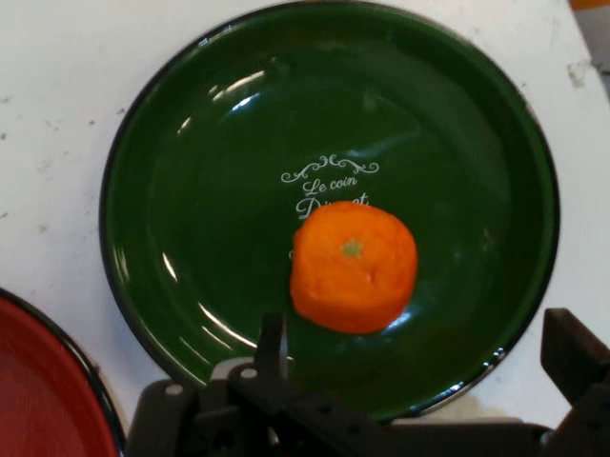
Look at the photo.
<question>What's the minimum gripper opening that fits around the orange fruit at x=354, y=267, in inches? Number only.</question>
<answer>2</answer>
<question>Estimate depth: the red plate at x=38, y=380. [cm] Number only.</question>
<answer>28</answer>
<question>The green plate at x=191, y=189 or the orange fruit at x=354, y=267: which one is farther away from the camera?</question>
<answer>green plate</answer>
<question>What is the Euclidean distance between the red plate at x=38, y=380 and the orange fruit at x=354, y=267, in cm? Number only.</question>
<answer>16</answer>
